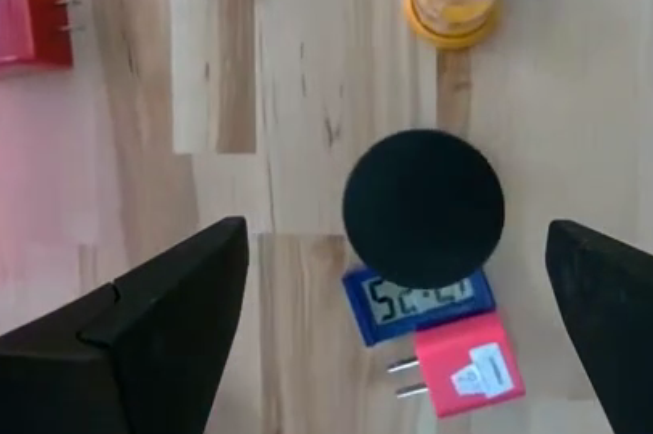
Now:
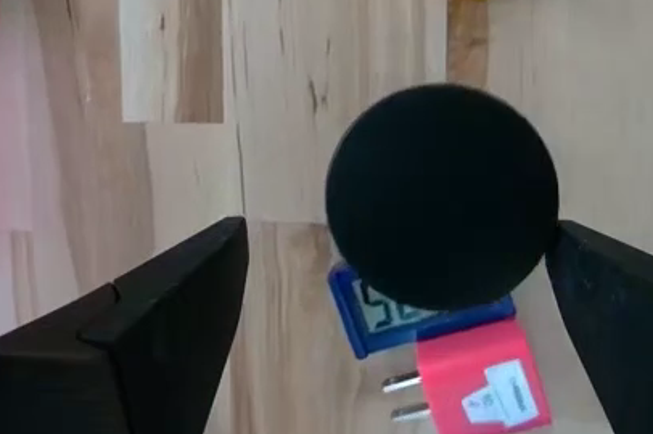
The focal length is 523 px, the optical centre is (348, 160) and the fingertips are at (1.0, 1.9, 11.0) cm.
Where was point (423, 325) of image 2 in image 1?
[421, 318]
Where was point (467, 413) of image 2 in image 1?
[456, 387]
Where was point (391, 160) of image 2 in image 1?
[385, 184]
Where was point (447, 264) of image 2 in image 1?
[425, 256]
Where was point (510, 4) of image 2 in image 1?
[487, 56]
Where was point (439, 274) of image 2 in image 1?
[420, 263]
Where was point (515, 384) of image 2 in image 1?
[494, 363]
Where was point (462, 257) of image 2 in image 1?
[435, 252]
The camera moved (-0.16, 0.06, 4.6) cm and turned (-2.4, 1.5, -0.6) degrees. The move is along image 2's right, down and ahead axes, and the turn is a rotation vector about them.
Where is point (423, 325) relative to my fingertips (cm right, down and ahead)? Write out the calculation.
Match in image 1: (421, 318)
Lens distortion: small
Corrected for the turn = (421, 318) rotated by (2.4, -1.5, 0.6) degrees = (405, 295)
Disparity in y = 295 - 325 = -30 px
Pixels from centre = 295 - 160 = 135 px
Depth = (focal length * move down - pixels from centre * move ahead) / disparity = (523 * 0.06 - 135 * 4.6) / (-30) = (31.38 - 621) / (-30) = -589.62 / (-30) = 19.7 cm
Right of the camera = (x - centre x) * depth / focal length = (423 - 348) * 19.7 / 523 = 2.8 cm
Down from the camera = (y - centre y) * depth / focal length = (325 - 160) * 19.7 / 523 = 6.2 cm
Offset = (right, down, depth) - fingertips = (2.8, 6.2, 19.7) - (1.0, 1.9, 11.0) = (1.8, 4.3, 8.7) cm
Would closing now pinch that exact spot? no
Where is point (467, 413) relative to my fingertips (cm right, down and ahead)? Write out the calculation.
Match in image 1: (456, 387)
Lens distortion: small
Corrected for the turn = (456, 387) rotated by (2.4, -1.5, 0.6) degrees = (438, 361)
Disparity in y = 361 - 413 = -52 px
Pixels from centre = 361 - 160 = 201 px
Depth = (focal length * move down - pixels from centre * move ahead) / disparity = (523 * 0.06 - 201 * 4.6) / (-52) = (31.38 - 924.6) / (-52) = -893.22 / (-52) = 17.2 cm
Right of the camera = (x - centre x) * depth / focal length = (467 - 348) * 17.2 / 523 = 3.9 cm
Down from the camera = (y - centre y) * depth / focal length = (413 - 160) * 17.2 / 523 = 8.3 cm
Offset = (right, down, depth) - fingertips = (3.9, 8.3, 17.2) - (1.0, 1.9, 11.0) = (2.9, 6.4, 6.2) cm
Would closing now pinch that exact spot? no
